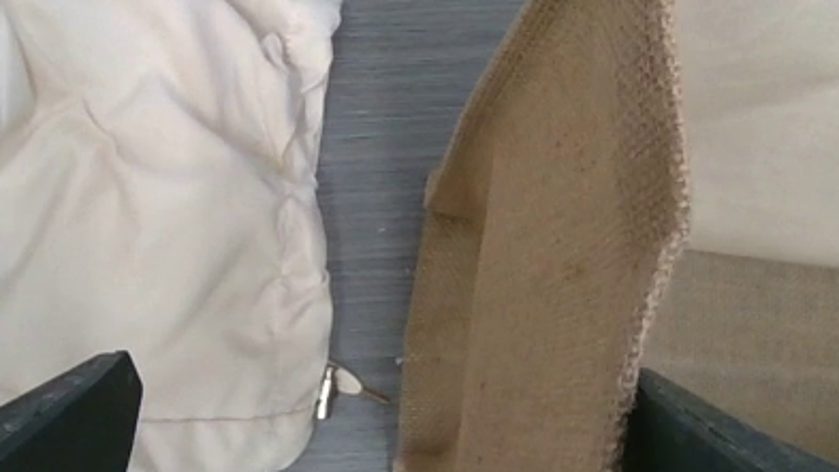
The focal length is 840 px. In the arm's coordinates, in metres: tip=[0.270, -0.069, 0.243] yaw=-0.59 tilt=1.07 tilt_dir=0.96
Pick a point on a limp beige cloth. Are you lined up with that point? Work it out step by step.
Limp beige cloth: at (11, 127)
Spot straight below the gripper: (357, 413)
Gap right in the image ~ -0.134 m
Gap up in the image ~ 0.104 m
Image right, in the arm's axes = (cos(yaw), sin(yaw)) = (cos(-0.59), sin(-0.59)) = (0.831, -0.556)
Image up, in the arm's axes = (-sin(yaw), cos(yaw)) = (0.556, 0.831)
Move = gap right * image right + gap up * image up = -0.134 * (0.831, -0.556) + 0.104 * (0.556, 0.831) = (-0.054, 0.161) m
Goal = tip + move = (0.270, -0.069) + (-0.054, 0.161) = (0.216, 0.092) m
Length of the move = sqrt((-0.054)**2 + 0.161**2) = 0.170 m
Lined up (within 0.02 m)? 0.170 >= 0.02, so no
